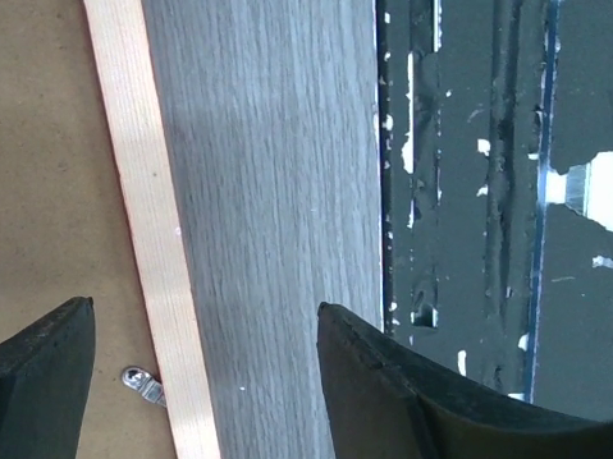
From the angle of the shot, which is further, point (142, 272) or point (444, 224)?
point (444, 224)

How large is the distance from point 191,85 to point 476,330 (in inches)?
5.81

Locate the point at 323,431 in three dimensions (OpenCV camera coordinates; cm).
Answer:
(0.6, 8.3, 22.8)

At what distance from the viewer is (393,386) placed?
3.54 inches

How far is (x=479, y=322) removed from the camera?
0.765ft

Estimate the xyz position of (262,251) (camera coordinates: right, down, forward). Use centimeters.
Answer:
(-1.6, 0.8, 19.9)

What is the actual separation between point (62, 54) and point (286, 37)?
71mm

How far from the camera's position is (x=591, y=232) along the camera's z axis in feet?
0.767

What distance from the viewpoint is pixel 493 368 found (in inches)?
9.52

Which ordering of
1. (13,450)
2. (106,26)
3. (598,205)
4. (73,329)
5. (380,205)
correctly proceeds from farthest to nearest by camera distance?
1. (598,205)
2. (380,205)
3. (106,26)
4. (73,329)
5. (13,450)

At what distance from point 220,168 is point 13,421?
11.9cm

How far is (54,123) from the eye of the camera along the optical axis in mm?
165

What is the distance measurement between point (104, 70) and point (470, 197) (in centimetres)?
13.7

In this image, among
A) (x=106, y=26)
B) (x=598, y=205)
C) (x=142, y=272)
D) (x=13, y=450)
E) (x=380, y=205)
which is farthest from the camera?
(x=598, y=205)

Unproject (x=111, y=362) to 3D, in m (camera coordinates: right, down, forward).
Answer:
(-0.069, 0.048, 0.189)

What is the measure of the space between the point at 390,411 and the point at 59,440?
6.8cm

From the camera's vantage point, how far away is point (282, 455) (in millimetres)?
226

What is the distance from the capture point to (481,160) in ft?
0.701

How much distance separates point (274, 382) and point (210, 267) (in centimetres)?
5.5

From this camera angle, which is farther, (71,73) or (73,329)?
(71,73)

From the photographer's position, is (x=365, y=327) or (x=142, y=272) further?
(x=142, y=272)

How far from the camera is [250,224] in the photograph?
0.195m

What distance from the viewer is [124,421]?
0.641 ft
